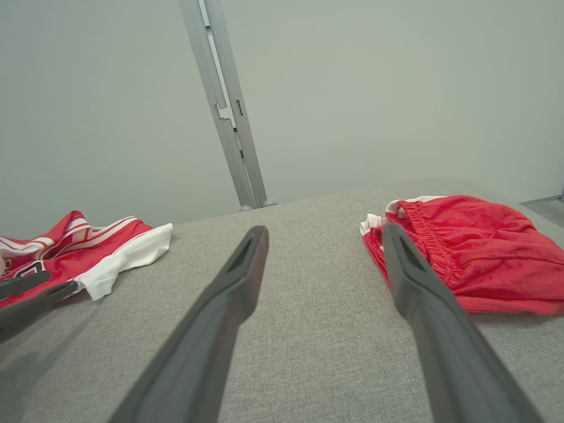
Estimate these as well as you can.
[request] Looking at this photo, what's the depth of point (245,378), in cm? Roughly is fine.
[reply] about 22 centimeters
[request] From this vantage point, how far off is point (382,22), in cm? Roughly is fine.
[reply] about 61 centimeters
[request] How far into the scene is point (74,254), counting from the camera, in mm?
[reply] about 420 millimeters
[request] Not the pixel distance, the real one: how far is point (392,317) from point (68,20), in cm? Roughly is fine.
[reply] about 79 centimeters
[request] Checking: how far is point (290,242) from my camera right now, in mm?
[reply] about 359 millimeters
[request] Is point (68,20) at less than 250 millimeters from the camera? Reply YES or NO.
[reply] NO
